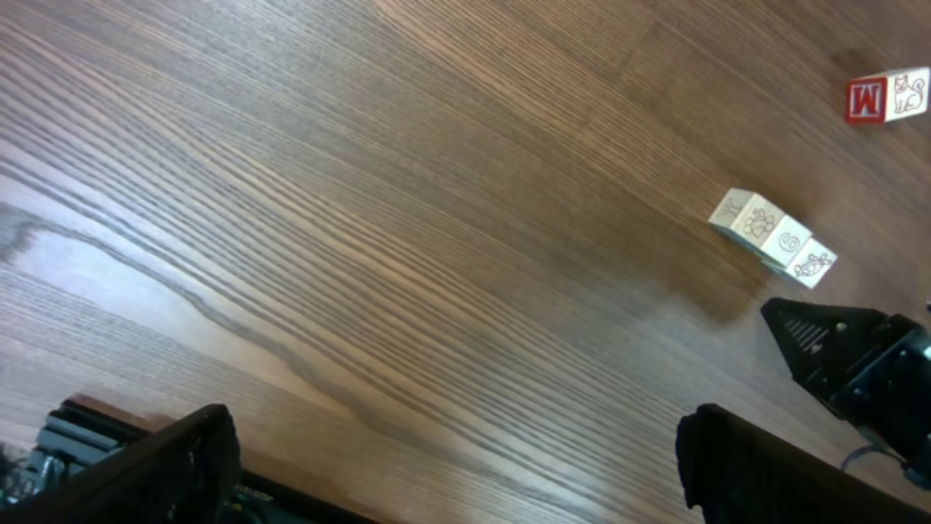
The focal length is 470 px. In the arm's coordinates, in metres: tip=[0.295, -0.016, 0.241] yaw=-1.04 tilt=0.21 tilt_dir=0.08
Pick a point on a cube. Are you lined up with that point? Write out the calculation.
Cube: pixel (888, 95)
Going straight down, the gripper lands at: (431, 218)
Error right in the picture: about 0.308 m
Error up in the picture: about 0.088 m
Picture right, in the arm's axes = (cos(yaw), sin(yaw)) = (cos(-1.04), sin(-1.04)) = (0.506, -0.862)
Picture up, in the arm's axes = (-sin(yaw), cos(yaw)) = (0.862, 0.506)
Move = error right * picture right + error up * picture up = 0.308 * (0.506, -0.862) + 0.088 * (0.862, 0.506) = (0.232, -0.221) m
Target = tip + move = (0.295, -0.016) + (0.232, -0.221) = (0.527, -0.237) m
Length of the move = sqrt(0.232^2 + (-0.221)^2) = 0.320 m
Lined up (within 0.02 m)? 0.320 >= 0.02, so no
